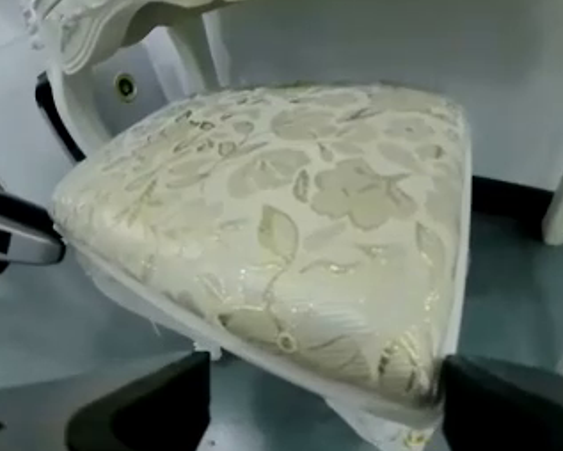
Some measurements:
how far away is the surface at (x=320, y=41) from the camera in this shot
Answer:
About 52.1 cm
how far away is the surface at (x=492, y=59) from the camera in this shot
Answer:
About 35.8 cm
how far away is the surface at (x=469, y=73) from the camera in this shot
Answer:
About 40.1 cm
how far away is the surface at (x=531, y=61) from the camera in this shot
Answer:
About 31.4 cm
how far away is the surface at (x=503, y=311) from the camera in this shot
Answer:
About 39.5 cm
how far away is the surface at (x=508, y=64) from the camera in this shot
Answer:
About 34.6 cm
